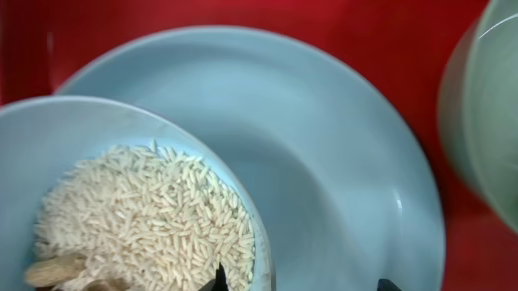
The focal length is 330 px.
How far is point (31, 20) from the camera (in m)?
0.138
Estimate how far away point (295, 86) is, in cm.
14.1
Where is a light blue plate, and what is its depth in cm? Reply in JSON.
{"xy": [306, 131], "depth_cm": 14.8}
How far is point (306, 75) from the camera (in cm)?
13.6
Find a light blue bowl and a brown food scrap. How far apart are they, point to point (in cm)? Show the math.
Light blue bowl: at (50, 140), depth ≈ 12.0 cm
Brown food scrap: at (48, 273), depth ≈ 13.7 cm
Gap in the image plane ≈ 5.6 cm
Depth gap = 13.7 − 12.0 = 1.7 cm
Straight-line distance = √(gap in the image plane² + depth gap²) = √(5.6² + 1.7²) = 5.9 cm
